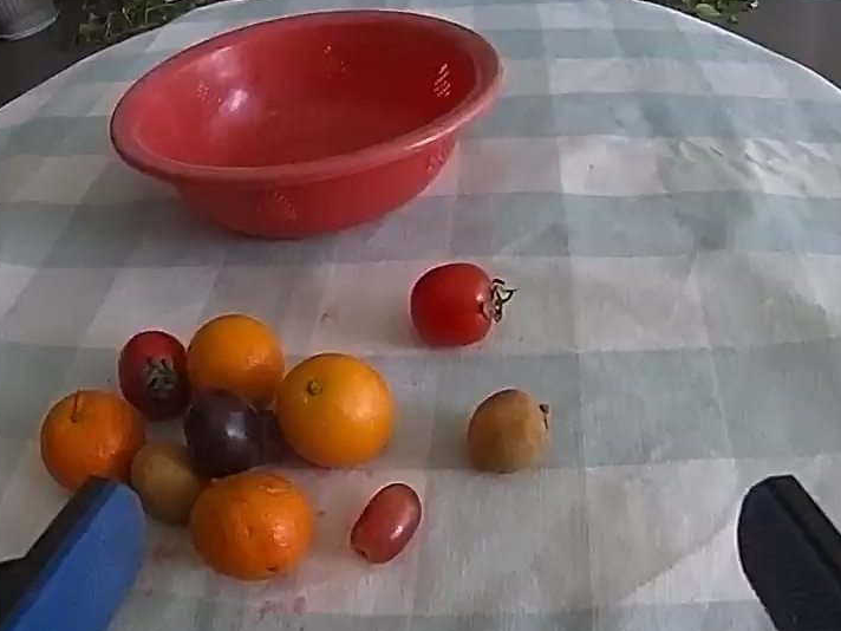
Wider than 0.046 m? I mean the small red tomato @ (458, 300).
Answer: nope
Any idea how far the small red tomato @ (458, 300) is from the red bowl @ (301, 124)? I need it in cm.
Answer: 20.0 cm
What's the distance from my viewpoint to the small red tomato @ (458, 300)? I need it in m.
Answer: 0.269 m
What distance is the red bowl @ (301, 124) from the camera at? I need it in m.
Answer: 0.418 m
